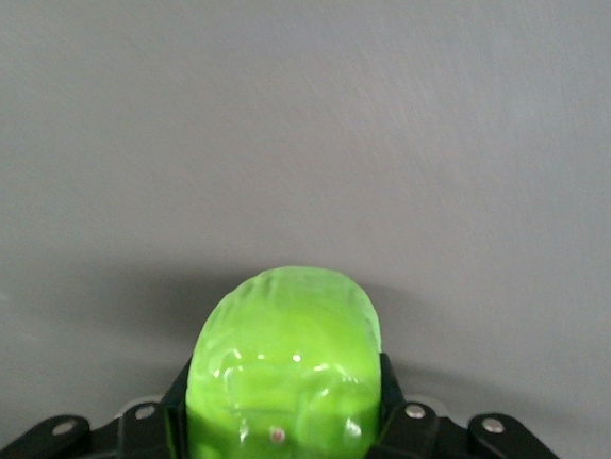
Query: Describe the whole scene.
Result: A shiny, bright green rounded object sits between two black gripper jaws at the bottom of the view. Behind it is a plain, smooth grey surface with soft shadows on it.
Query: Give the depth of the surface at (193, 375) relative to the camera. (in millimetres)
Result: About 117 mm.
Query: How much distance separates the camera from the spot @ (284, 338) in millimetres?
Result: About 115 mm.
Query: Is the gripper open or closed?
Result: The gripper is partly open, with its black jaws on either side of an object.
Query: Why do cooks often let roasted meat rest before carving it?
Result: Resting helps the meat hold on to more of its juices when it is cut.
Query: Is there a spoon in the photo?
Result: No, there isn't one.
